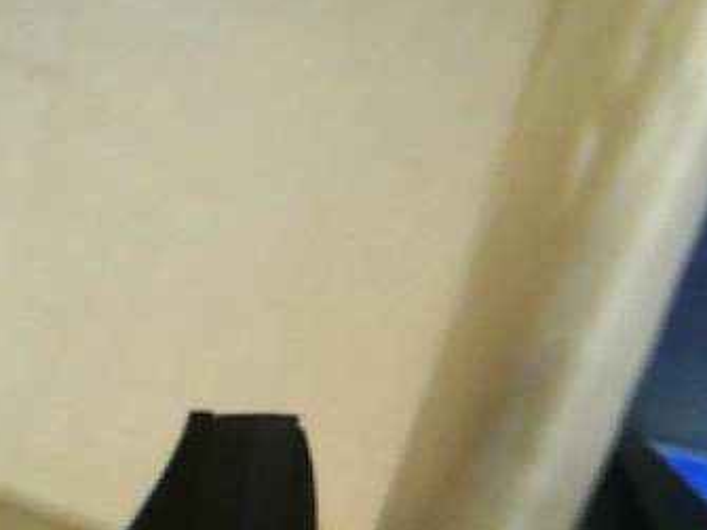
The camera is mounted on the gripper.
Query: Find the distance between the spot at pixel (332, 324) and the camera.
Result: ~11.8 inches.
Query: Please tell me the depth of the spot at pixel (370, 188) as seen from the camera.
Result: ~11.7 inches.
Query: Determine the distance from the spot at pixel (332, 324) to the spot at pixel (24, 368).
Result: ~3.7 inches.
Query: Measure the spot at pixel (209, 366) to the spot at pixel (421, 110), straight line.
Result: ~3.8 inches.
Query: What's the spatial distance between the spot at pixel (119, 188) and the spot at pixel (370, 188)?
Result: ~2.9 inches.
